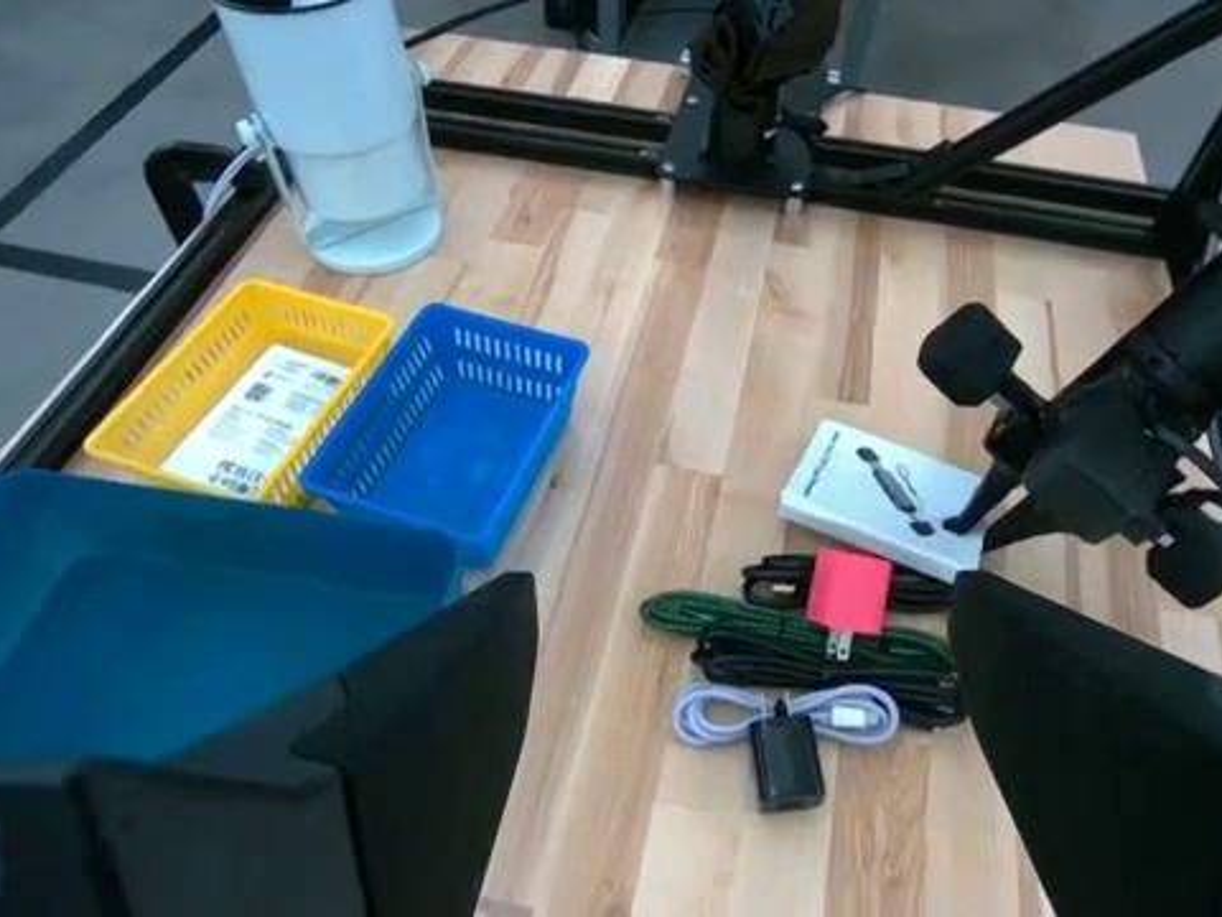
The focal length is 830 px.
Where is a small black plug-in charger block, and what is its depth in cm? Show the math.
Position in the image: (782, 734)
Edges: (777, 701), (794, 809)
Size in the image = √((794 − 777)² + (809 − 701)²) = 109 px
Physical size ≈ 5.2 cm
Depth = focal length × physical size / size in the image = 830 × 5.2 / 109 = 39.6 cm
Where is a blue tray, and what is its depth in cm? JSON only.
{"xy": [431, 457], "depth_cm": 52.0}
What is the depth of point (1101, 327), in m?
0.624
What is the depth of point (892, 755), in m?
0.424
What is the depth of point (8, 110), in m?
2.163
